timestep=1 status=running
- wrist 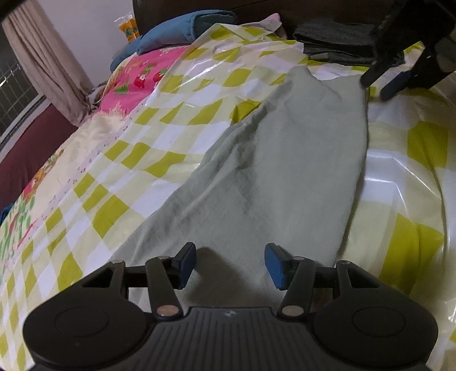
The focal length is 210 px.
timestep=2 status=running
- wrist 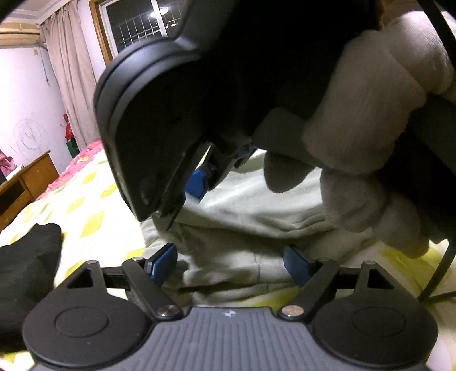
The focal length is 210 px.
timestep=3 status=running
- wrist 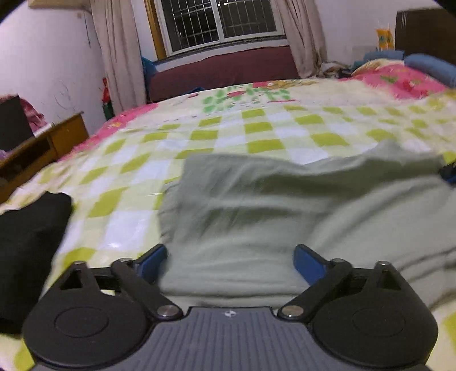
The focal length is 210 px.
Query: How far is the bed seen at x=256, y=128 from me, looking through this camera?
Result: 409 mm
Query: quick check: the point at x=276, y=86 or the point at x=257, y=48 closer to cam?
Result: The point at x=276, y=86
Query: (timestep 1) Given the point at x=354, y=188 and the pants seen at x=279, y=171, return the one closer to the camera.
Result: The point at x=354, y=188
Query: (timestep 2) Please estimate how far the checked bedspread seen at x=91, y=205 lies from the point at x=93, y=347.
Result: 392 mm
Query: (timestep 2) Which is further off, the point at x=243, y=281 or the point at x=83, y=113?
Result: The point at x=83, y=113
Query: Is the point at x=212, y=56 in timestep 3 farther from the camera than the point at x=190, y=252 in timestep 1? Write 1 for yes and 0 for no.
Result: 1
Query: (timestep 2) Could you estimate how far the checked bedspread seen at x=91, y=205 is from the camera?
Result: 349 mm
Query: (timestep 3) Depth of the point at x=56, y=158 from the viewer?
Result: 1005 mm
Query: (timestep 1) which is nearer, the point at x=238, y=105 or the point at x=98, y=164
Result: The point at x=238, y=105
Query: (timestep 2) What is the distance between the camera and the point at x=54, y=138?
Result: 1641 mm
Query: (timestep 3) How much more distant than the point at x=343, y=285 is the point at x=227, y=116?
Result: 443 mm
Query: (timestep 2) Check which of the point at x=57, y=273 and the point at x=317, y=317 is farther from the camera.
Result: The point at x=57, y=273
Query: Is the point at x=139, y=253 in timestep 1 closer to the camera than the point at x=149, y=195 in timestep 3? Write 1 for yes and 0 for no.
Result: 1
